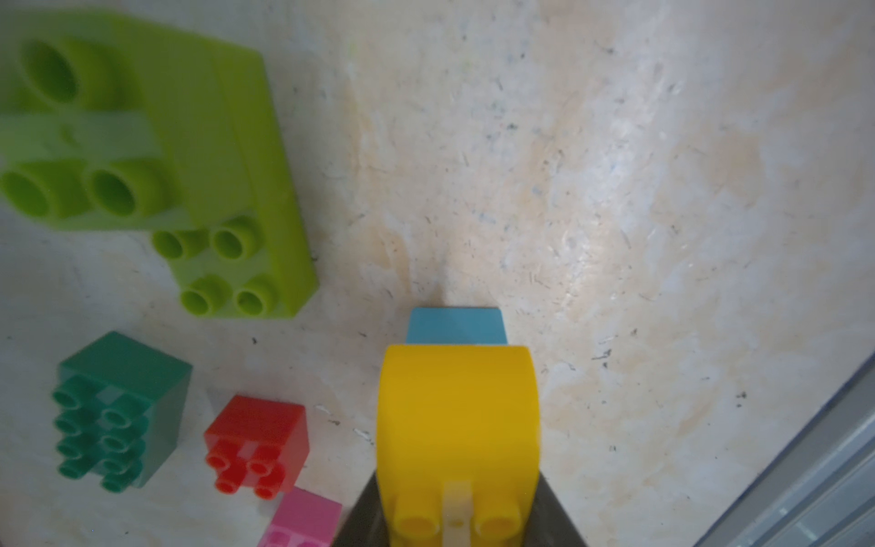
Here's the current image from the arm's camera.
**Question:** If the photo is flipped horizontally, on which side of the pink square at [308, 515] would the yellow lego brick at [457, 407] appear: left or right?
Options: left | right
**Answer:** left

**Question:** Which side of the frame should the arm head for if it wants to avoid the red square at [256, 436]: left or right?
Options: left | right
**Answer:** right

**Question:** If a scanner bar swept this photo starting at its right side, which would it pass over later, the yellow lego brick at [457, 407] or the pink square at [308, 515]?
Options: the pink square | the yellow lego brick
**Answer:** the pink square

**Question:** Using a depth slice that isolates whichever of the yellow lego brick at [457, 407] and the pink square at [308, 515] is nearer, would the slice contain the pink square at [308, 515]?
Options: no | yes
**Answer:** no

